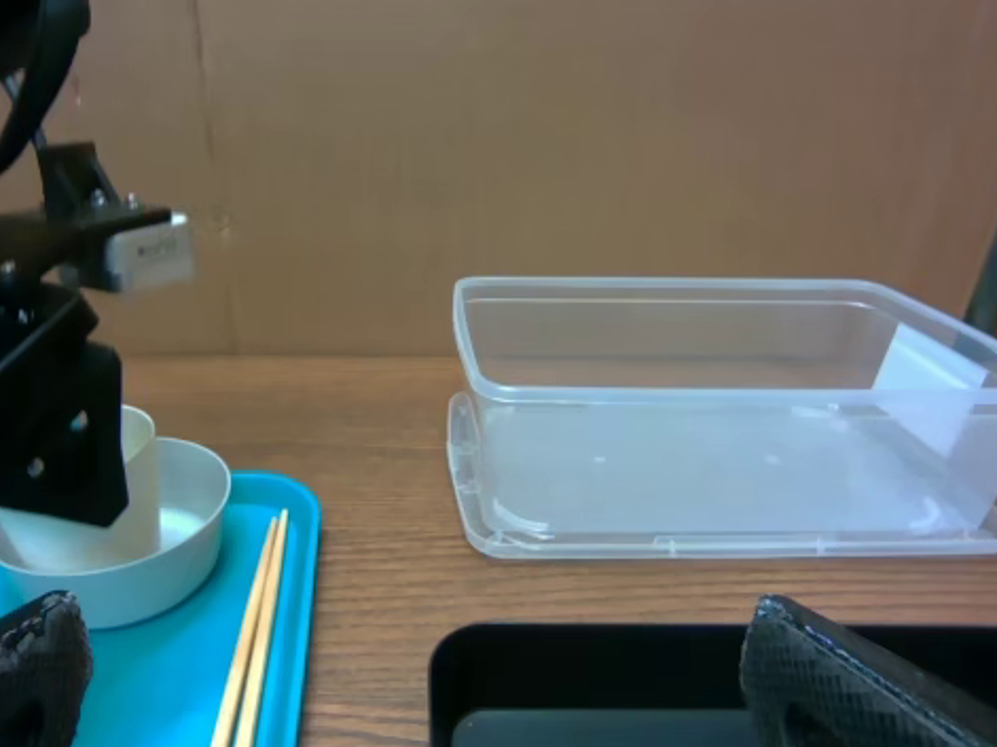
forward reach from fingertips to the white cup at 64,547: 17.5 centimeters
the small white bowl at 130,591 offset from gripper (L/R): Left by 13.4 centimeters
viewer distance to the small white bowl at 130,591: 32.2 centimeters
the white cup at 64,547 left/right of gripper: Left
